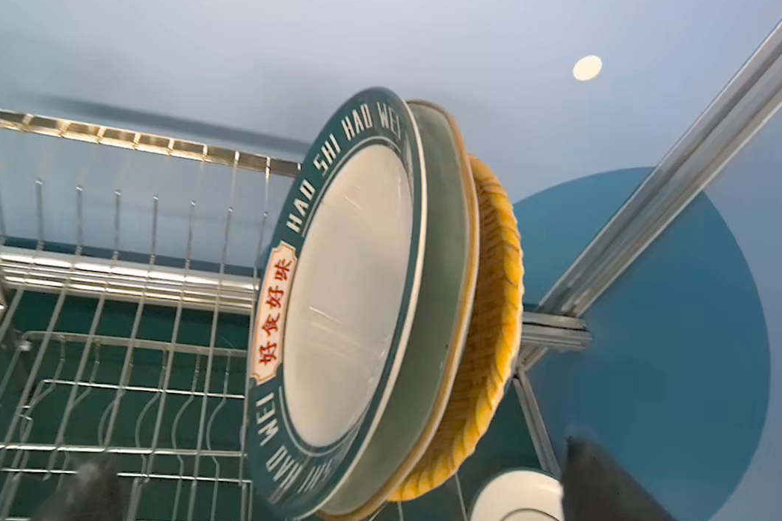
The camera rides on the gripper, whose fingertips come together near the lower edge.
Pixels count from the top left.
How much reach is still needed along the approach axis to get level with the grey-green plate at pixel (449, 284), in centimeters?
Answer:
8.9 cm
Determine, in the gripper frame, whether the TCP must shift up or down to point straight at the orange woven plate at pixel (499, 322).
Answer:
down
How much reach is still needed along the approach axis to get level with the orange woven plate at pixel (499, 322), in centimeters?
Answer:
9.4 cm
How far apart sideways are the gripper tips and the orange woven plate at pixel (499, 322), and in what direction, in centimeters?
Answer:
right: 7.1 cm
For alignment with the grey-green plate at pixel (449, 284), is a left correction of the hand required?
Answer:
no
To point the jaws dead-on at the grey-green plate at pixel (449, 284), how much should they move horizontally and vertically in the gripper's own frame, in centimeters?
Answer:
right: 4.7 cm, then down: 2.6 cm
